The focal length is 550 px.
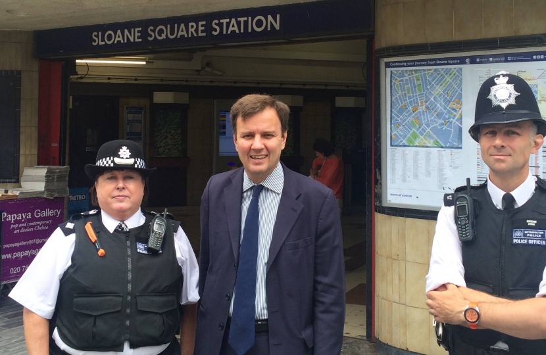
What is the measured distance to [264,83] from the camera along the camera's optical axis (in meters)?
12.1

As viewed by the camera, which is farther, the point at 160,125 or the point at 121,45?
the point at 160,125

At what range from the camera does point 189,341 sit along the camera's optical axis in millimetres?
2551

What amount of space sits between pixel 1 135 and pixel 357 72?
7.39 metres

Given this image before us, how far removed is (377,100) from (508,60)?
1.04 m

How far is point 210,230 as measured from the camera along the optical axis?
95.9 inches

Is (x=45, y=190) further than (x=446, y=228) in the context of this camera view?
Yes

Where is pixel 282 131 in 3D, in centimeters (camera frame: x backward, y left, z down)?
(-238, -4, -20)

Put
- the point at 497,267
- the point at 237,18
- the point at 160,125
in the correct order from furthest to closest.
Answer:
1. the point at 160,125
2. the point at 237,18
3. the point at 497,267

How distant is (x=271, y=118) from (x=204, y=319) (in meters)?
0.91

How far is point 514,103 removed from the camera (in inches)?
81.4

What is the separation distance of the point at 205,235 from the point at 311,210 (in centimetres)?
51

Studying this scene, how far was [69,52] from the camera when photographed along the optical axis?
688 cm

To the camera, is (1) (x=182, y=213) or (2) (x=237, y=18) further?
(1) (x=182, y=213)

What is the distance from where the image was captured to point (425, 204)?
4.25m

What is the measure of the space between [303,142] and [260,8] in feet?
25.2

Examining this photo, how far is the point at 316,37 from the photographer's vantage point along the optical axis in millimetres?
5105

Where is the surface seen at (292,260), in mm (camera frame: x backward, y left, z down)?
(-2256, -80, 341)

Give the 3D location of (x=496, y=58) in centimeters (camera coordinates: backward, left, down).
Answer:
(-393, -161, -86)

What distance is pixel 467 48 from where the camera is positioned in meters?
4.02

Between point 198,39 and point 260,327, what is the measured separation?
432 centimetres

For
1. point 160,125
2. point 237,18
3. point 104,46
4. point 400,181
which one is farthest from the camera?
point 160,125

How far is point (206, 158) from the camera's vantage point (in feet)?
42.0
